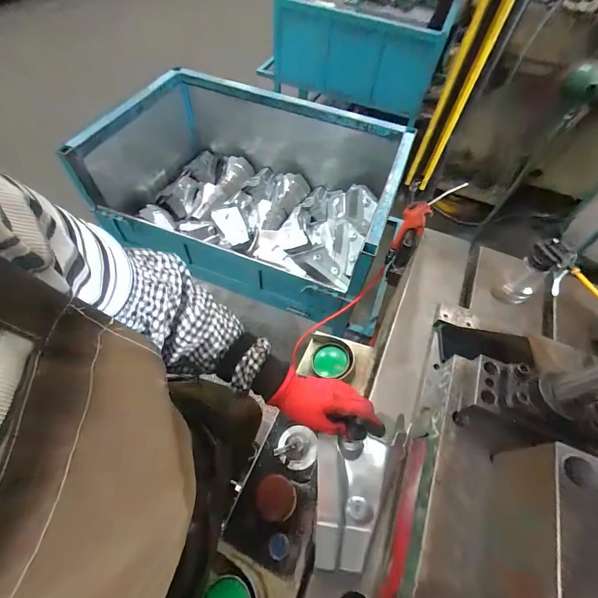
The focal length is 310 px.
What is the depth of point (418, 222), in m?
0.809
